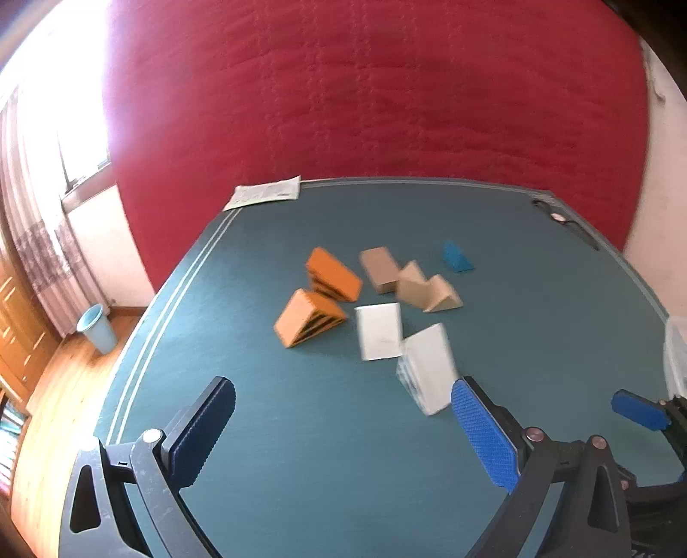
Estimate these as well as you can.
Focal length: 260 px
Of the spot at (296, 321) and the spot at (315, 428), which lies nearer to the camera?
the spot at (315, 428)
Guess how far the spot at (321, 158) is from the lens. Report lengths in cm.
50.9 centimetres
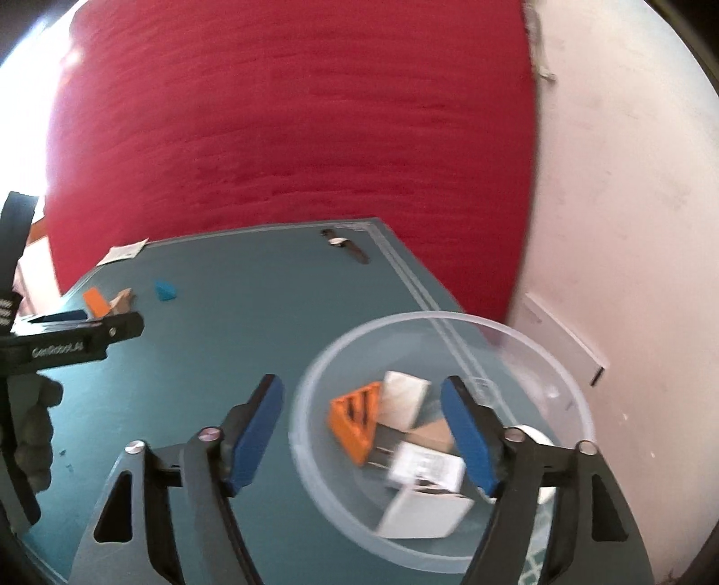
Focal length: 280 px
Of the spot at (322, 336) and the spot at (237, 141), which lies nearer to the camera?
the spot at (322, 336)
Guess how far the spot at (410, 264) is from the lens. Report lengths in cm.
44.3 centimetres
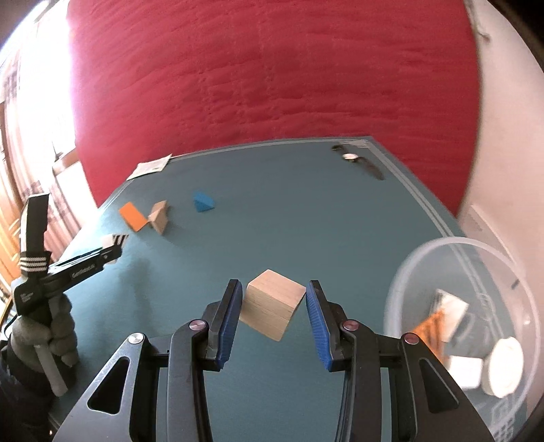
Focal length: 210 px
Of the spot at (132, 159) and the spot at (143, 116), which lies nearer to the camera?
the spot at (143, 116)
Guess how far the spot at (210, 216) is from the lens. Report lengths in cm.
32.2 centimetres
